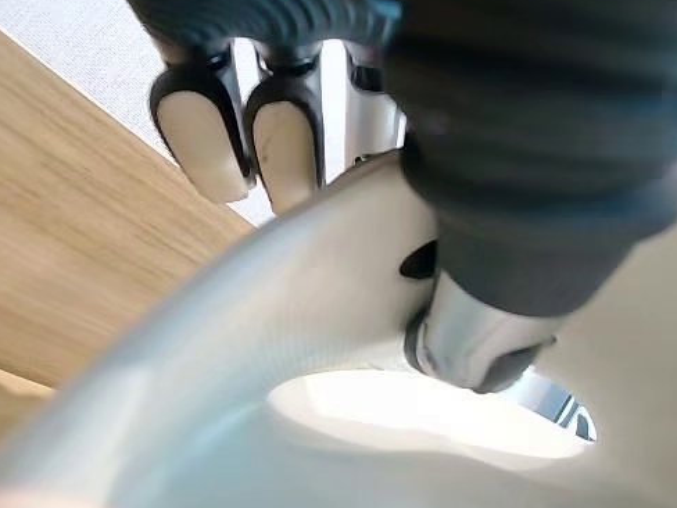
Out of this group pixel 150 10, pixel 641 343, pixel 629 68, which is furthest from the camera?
pixel 641 343

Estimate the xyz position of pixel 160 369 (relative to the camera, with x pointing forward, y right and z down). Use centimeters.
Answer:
(6.7, -2.9, 1.9)

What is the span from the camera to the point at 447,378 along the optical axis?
93mm

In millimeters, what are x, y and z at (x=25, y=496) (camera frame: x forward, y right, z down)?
(73, -57, 44)

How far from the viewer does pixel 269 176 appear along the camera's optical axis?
0.354ft

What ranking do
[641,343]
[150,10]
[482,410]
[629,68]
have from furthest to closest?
[482,410] > [641,343] > [150,10] > [629,68]

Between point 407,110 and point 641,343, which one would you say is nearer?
point 407,110

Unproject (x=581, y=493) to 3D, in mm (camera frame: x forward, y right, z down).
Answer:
(156, 89, 87)

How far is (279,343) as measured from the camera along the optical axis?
84 millimetres

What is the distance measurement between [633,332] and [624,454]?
54 mm

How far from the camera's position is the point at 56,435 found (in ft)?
0.24

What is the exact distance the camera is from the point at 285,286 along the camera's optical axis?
0.251ft

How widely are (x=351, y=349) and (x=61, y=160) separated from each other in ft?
0.30

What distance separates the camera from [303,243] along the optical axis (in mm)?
74

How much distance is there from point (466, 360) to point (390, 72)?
5.5cm

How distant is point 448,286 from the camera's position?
0.07 meters

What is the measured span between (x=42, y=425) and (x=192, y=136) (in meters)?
0.07

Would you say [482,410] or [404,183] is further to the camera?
[482,410]

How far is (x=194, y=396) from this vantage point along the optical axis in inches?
2.95

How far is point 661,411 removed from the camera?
0.10 m

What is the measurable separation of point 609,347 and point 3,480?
132mm

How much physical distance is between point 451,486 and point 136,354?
4.54 inches

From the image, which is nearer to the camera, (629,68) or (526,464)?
(629,68)
